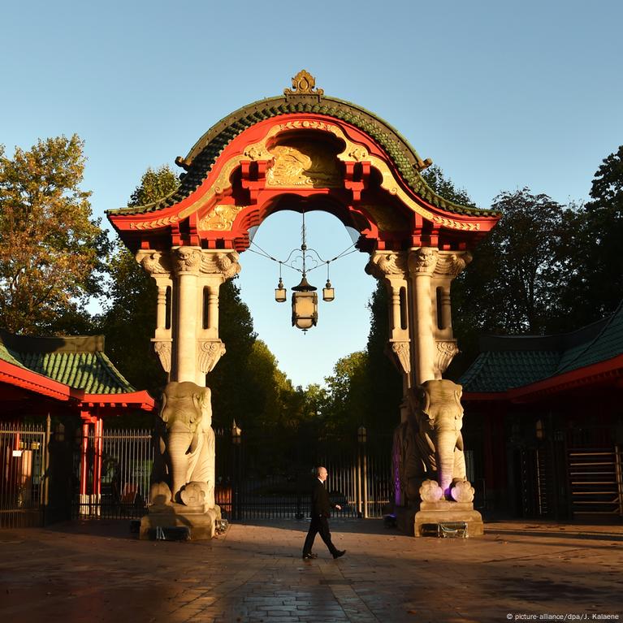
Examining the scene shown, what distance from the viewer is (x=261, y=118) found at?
56.9 feet

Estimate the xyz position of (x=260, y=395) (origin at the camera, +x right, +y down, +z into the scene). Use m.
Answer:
(-3.62, 5.91, 52.03)

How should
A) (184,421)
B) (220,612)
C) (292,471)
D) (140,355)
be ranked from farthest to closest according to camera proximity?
(140,355), (292,471), (184,421), (220,612)

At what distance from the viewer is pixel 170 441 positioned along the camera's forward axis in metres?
15.4

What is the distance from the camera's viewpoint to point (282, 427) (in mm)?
25297

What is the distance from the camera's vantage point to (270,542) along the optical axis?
15.0 meters

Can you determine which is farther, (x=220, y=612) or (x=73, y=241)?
(x=73, y=241)

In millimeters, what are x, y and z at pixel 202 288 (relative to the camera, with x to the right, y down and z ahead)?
(-2604, -544, 17609)

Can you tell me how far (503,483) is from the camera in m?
24.2

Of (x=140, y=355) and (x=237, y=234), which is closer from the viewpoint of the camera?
(x=237, y=234)

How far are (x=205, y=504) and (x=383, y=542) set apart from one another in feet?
12.6

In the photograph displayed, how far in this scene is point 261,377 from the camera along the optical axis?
63344 mm

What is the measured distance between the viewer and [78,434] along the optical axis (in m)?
21.6

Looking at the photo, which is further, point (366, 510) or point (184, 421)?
point (366, 510)

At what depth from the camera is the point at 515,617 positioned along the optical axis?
731 cm

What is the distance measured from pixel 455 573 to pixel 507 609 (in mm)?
2668

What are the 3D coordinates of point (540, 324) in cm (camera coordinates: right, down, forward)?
(1211, 69, 3891)

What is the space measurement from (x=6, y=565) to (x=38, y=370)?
14.6 m

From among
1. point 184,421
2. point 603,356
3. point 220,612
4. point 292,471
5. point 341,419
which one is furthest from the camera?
point 341,419

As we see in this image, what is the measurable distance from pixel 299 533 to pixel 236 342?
20999 mm

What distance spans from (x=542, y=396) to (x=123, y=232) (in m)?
11.9

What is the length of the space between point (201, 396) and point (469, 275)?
27.0 meters

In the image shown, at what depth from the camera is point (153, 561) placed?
11906 millimetres
